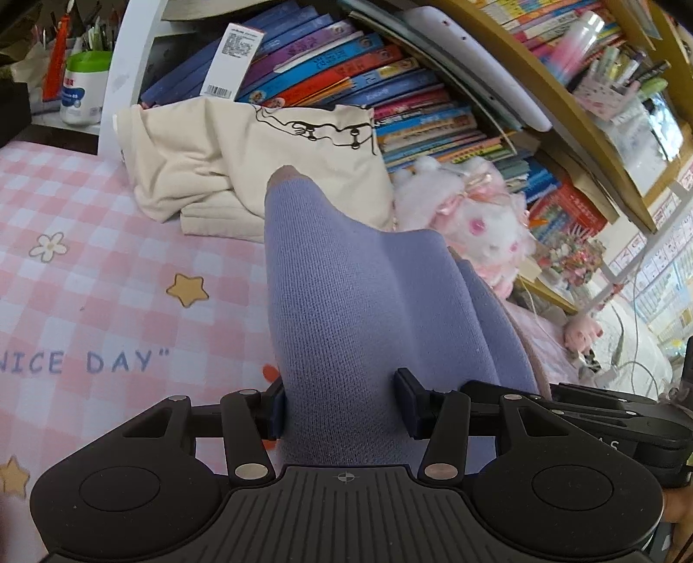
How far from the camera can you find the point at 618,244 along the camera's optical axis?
54.2cm

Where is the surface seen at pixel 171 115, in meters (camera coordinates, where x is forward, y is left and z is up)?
(0.253, 0.177, 0.185)

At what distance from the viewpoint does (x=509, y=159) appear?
0.436 metres

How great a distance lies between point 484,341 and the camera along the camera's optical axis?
180 millimetres

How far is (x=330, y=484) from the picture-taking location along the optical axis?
5.8cm

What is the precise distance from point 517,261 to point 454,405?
0.357 m

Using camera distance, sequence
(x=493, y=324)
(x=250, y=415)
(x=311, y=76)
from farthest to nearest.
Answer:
(x=311, y=76) → (x=493, y=324) → (x=250, y=415)

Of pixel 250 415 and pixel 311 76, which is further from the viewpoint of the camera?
pixel 311 76

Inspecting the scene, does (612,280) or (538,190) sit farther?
(612,280)

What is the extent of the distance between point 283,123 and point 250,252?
156 mm

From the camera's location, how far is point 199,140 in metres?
0.271

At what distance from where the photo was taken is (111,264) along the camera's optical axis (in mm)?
210

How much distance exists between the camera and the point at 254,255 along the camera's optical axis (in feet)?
0.979

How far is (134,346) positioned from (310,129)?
0.963 ft

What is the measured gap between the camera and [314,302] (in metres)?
0.140

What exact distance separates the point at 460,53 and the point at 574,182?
0.362 metres

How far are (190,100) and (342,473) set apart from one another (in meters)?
0.347

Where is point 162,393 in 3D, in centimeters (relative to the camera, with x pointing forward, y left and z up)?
(17.6, 11.8, -5.9)

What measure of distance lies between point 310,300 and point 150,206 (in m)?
0.226

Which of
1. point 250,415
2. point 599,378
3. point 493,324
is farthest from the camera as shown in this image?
point 599,378

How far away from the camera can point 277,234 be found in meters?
0.164

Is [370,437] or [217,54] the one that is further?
[217,54]

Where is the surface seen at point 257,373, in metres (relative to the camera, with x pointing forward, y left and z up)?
(0.222, 0.065, -0.053)
